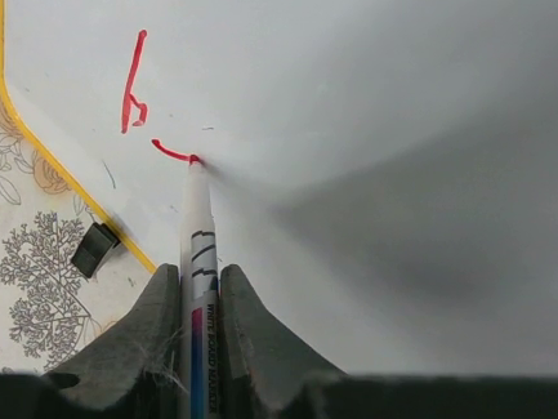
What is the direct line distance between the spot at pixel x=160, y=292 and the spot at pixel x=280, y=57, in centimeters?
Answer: 6.8 cm
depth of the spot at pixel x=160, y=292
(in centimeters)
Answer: 11.7 cm
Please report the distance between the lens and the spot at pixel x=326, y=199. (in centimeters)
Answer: 16.4 cm
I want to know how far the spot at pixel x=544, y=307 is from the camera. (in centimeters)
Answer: 14.1 cm
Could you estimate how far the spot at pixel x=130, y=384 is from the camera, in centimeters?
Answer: 6.8 cm
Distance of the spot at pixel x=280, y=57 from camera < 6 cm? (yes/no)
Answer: no
